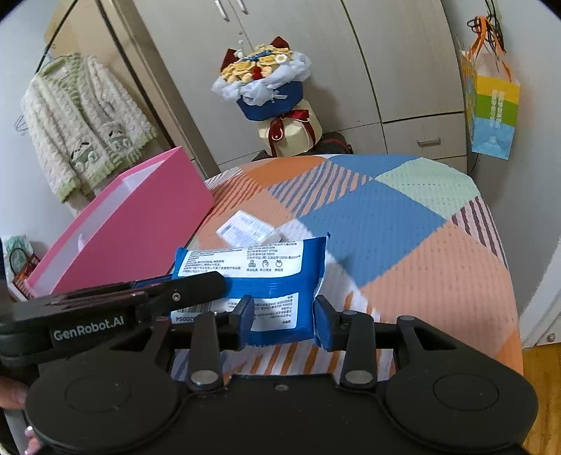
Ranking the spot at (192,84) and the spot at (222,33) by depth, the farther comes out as the spot at (192,84).
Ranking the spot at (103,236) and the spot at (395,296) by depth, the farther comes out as the spot at (103,236).
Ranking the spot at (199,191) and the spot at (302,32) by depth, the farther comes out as the spot at (302,32).
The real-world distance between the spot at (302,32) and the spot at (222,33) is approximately 27.9 cm.
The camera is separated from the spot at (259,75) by 57.0 cm.
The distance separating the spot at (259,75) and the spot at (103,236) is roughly 55.6 cm.
